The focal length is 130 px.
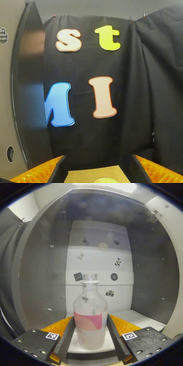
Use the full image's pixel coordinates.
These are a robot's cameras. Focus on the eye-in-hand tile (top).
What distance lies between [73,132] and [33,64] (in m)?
0.516

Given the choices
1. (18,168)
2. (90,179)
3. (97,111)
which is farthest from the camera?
(97,111)

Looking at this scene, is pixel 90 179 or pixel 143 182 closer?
pixel 143 182

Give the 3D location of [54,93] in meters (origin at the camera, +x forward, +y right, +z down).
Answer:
(0.746, -0.218, 0.009)

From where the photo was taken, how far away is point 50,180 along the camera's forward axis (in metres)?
0.079

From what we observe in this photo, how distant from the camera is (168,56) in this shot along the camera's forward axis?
70.7 centimetres

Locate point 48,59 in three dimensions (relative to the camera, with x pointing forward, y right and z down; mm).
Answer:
(783, -281, -237)

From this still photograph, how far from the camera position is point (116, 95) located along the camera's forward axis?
83.6cm

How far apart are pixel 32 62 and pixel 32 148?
333 mm

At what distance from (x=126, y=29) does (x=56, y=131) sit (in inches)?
40.35

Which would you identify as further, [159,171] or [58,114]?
[58,114]

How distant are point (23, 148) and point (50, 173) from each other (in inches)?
10.27

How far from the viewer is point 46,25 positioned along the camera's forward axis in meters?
0.856

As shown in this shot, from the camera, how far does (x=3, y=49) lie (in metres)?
0.231

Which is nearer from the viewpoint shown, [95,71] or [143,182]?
[143,182]

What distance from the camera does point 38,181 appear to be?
7.5cm

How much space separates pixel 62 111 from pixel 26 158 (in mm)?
461

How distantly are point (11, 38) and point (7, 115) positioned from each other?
21.9 centimetres

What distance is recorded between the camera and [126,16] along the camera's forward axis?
999mm

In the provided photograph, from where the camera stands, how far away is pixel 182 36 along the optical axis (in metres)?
0.600

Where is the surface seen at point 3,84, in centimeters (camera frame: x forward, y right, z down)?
(24.0, -19.9, -2.3)

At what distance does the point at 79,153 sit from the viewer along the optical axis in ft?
2.417

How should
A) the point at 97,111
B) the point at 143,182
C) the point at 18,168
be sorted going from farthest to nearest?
the point at 97,111
the point at 18,168
the point at 143,182
